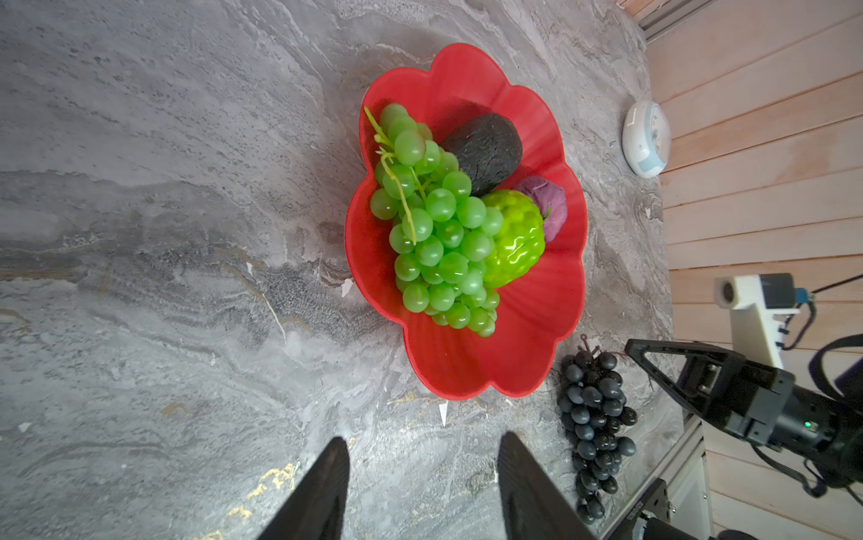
required lateral move for the red petal-rimmed fruit bowl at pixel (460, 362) = Right.
finger alignment to the avocado = Right: 4.4 cm and up: 6.9 cm.
TCP to the avocado along tool axis = 17.5 cm.
forward distance from the gripper tips along the tool axis to the red petal-rimmed fruit bowl = 11.5 cm.
